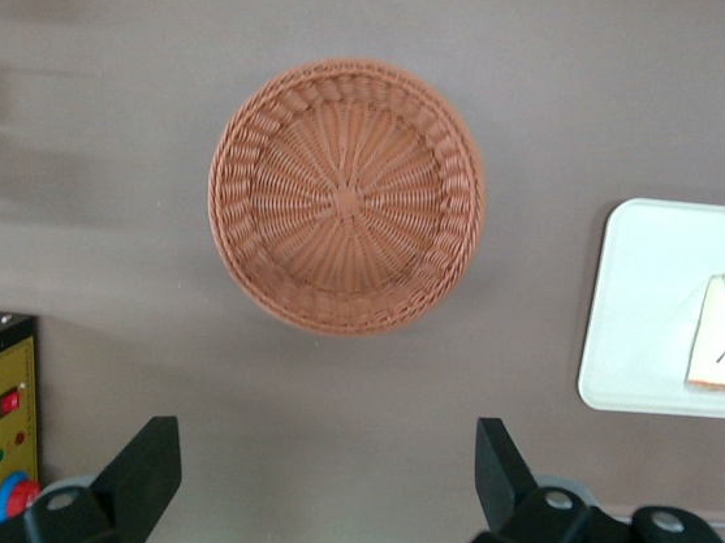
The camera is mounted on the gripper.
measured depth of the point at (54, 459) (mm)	652
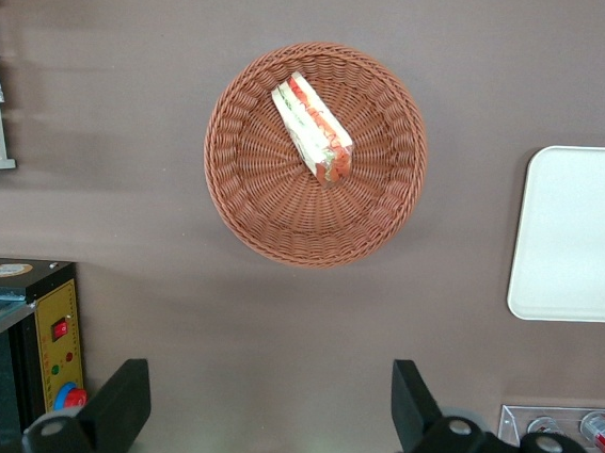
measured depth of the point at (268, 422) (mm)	691
